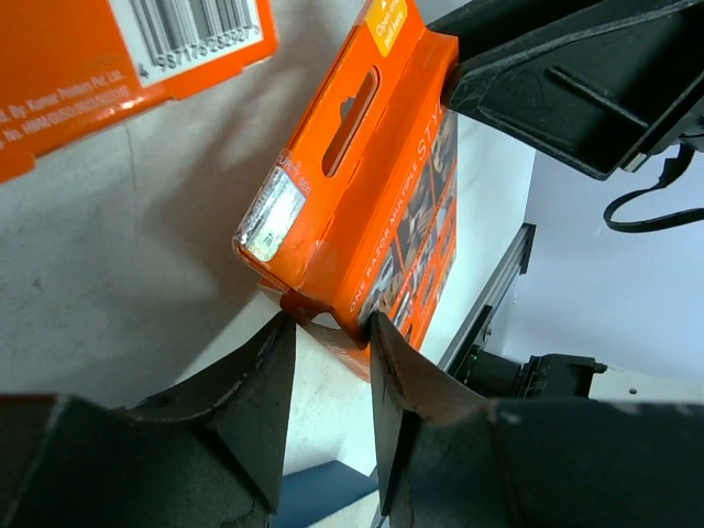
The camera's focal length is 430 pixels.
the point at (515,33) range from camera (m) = 0.16
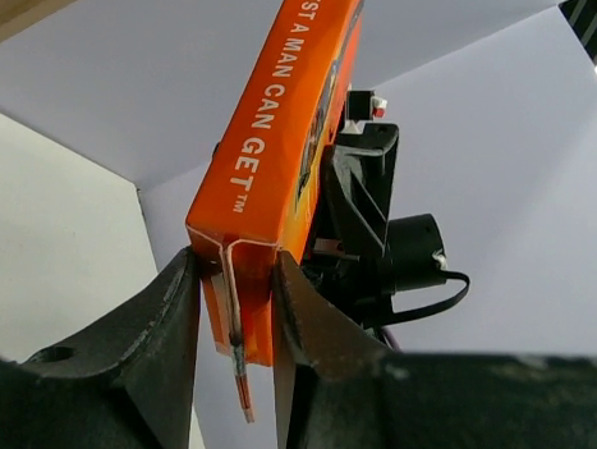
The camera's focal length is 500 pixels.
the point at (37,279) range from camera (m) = 0.65
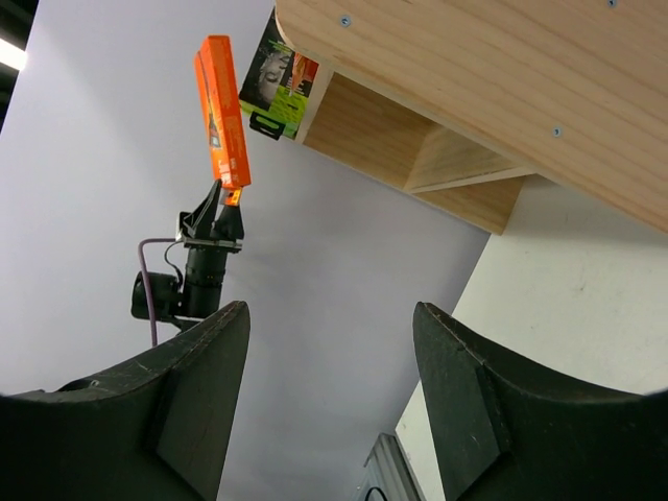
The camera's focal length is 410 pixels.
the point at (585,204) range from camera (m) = 0.60
